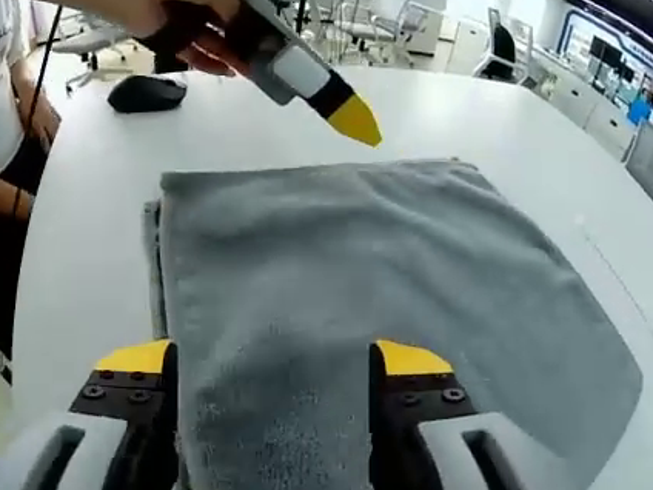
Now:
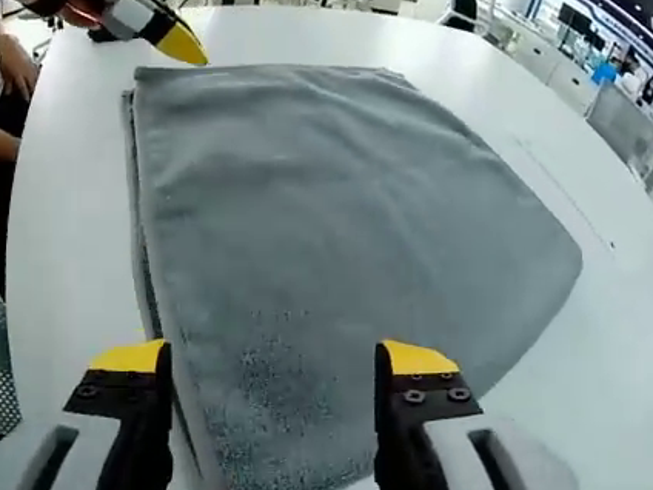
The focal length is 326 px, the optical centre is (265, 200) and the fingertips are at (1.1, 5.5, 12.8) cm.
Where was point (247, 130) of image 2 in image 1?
[295, 269]
